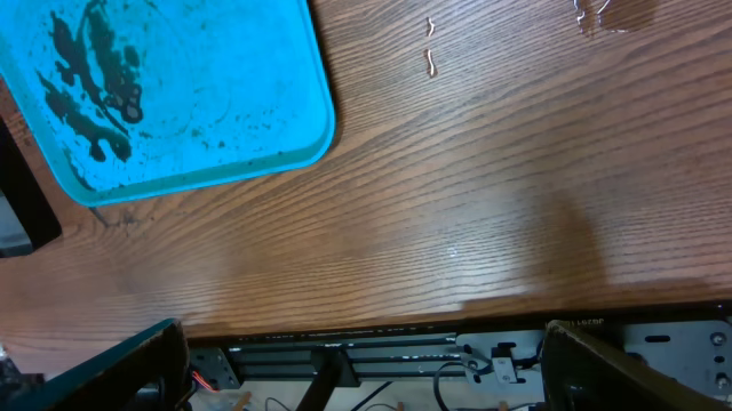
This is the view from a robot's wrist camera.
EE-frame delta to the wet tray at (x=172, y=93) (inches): 7.8 to the left; 0.7 up; 12.6 forward
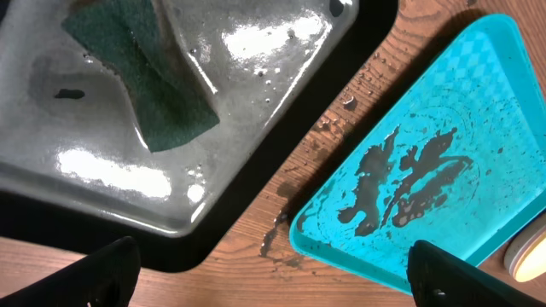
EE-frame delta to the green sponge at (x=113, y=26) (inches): 3.3 to the left; 2.7 up; 3.4 forward
